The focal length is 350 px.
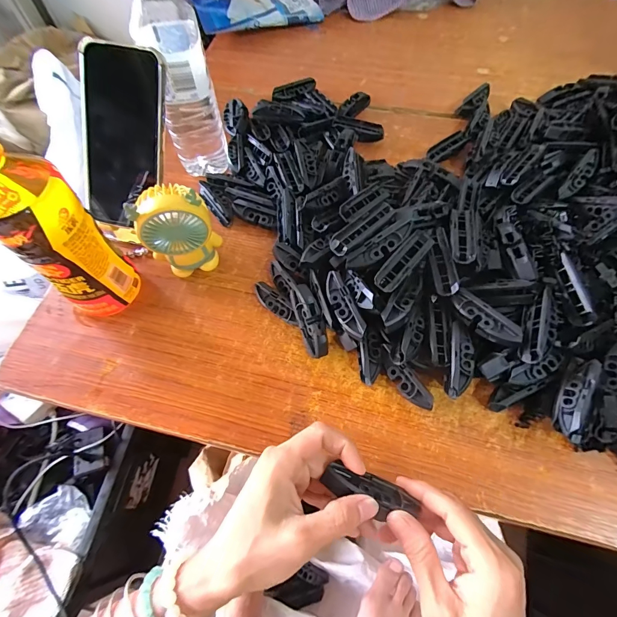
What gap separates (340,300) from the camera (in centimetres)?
32.7

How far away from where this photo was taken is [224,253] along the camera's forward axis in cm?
41.0

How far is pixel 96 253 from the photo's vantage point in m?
0.32

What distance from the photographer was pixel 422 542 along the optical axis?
0.711ft

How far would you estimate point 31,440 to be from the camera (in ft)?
2.11

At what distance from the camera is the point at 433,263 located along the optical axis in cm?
33.1

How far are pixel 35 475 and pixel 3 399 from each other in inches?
6.49

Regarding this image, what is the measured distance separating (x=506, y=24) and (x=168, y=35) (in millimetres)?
608

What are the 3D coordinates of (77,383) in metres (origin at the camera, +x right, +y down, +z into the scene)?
(-0.227, 0.074, 0.343)

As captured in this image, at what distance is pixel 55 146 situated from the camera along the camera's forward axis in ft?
1.70

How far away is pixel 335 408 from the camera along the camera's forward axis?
1.077 feet

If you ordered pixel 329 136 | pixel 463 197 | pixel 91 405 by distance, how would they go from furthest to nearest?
pixel 329 136
pixel 463 197
pixel 91 405

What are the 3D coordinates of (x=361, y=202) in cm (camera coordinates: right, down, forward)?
(5.7, -11.2, 37.3)

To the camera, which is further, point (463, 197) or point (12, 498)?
point (12, 498)

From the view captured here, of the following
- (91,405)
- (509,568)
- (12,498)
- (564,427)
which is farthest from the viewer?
(12,498)

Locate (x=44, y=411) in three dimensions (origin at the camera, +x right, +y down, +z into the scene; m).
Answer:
(-0.479, 0.187, 0.636)

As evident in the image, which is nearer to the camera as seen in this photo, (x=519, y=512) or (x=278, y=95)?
(x=519, y=512)

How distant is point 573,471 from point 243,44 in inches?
30.07

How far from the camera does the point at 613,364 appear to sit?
0.30 meters

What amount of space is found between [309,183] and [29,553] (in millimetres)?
667

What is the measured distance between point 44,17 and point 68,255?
1.28 meters

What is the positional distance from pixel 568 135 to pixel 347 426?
1.435 feet

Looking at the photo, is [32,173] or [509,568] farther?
[32,173]
